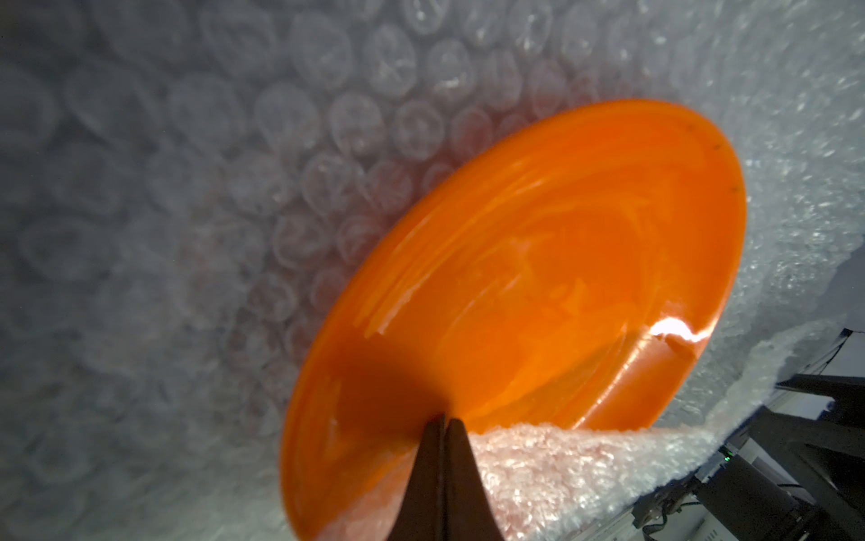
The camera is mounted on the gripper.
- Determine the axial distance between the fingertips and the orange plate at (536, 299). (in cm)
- 1.3 centimeters
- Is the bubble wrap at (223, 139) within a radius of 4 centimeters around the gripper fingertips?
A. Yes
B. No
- B
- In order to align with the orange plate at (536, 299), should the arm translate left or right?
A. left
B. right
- B
